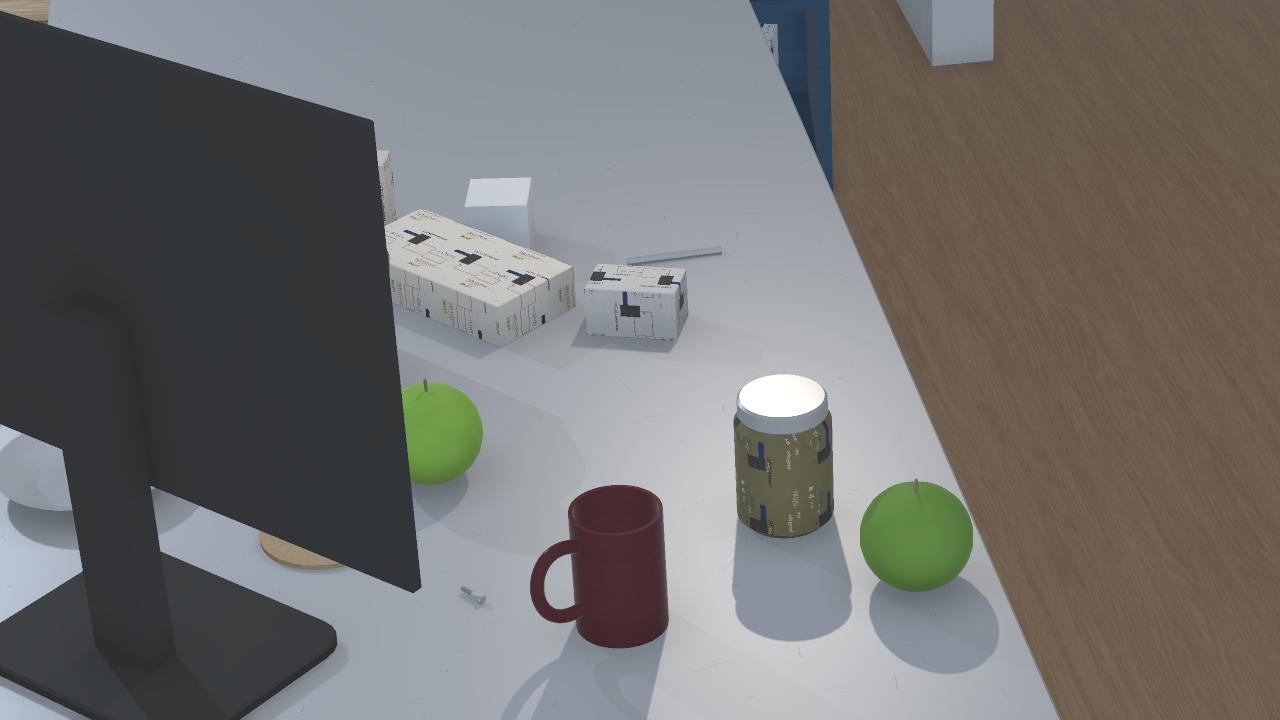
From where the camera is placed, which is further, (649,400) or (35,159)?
(649,400)

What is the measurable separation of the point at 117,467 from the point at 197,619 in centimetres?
17.9

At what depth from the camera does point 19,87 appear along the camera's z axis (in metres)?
1.890

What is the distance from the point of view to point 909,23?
4728 mm

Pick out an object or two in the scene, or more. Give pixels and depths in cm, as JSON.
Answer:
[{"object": "box", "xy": [474, 278], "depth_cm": 246.3}]

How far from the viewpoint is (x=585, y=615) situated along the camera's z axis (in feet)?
6.723

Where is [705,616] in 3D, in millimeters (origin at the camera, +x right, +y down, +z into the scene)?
(46, 181, 2079)

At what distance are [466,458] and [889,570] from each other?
1.165 feet

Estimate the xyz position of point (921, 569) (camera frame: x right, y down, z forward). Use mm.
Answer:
(196, 146, 2053)

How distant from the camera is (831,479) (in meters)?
2.160

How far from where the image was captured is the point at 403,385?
239.0cm

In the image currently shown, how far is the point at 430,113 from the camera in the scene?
285.6cm

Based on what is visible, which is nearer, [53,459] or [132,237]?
[132,237]

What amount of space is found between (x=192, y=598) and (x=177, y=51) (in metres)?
1.043

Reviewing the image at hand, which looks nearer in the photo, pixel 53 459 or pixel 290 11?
pixel 53 459

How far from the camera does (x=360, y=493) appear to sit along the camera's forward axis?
6.060ft

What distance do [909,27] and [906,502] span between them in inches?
108.37

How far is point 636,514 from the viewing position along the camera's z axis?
6.777 ft
